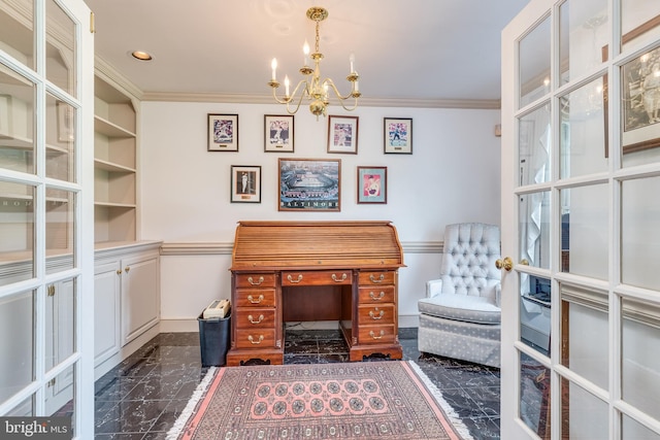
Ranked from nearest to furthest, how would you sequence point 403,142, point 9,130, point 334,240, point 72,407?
point 9,130
point 72,407
point 334,240
point 403,142

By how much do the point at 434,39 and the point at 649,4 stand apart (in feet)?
4.76

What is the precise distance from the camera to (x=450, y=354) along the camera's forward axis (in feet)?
7.50

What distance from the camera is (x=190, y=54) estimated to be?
2178 millimetres

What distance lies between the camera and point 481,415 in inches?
65.8

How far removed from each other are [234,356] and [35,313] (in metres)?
1.61

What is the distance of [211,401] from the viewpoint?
70.5 inches

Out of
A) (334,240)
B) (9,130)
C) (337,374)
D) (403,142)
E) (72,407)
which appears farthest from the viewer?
(403,142)

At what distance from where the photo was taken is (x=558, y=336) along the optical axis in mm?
965

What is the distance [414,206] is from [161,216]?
2.66 m

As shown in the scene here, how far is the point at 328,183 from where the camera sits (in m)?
2.96

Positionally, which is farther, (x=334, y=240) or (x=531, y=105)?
(x=334, y=240)

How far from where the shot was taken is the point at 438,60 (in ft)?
7.47

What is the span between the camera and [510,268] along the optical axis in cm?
117

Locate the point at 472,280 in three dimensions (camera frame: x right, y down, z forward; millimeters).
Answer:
(1339, 571, 2615)

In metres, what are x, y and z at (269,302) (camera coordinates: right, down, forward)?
(-0.49, 0.67, 2.27)

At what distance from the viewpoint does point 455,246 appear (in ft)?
8.95

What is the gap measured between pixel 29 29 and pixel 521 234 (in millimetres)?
1843

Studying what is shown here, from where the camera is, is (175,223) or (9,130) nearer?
(9,130)

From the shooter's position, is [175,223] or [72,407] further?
[175,223]

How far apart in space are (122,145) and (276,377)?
2.62 m

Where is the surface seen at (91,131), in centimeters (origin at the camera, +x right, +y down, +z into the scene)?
(-94, -35, 110)

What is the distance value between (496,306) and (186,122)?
336 centimetres
